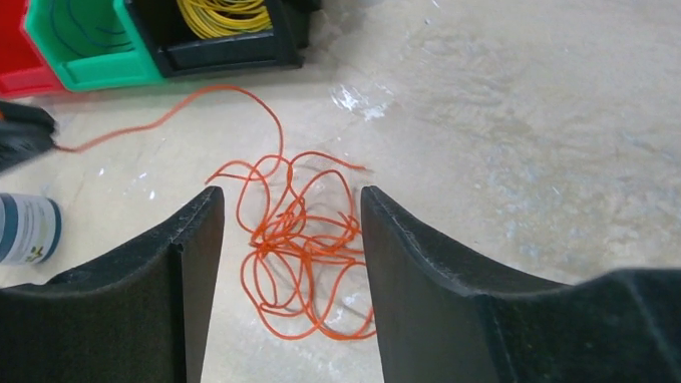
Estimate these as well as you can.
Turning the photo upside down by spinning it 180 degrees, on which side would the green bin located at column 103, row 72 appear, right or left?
Right
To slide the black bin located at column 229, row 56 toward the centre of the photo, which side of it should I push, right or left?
Left
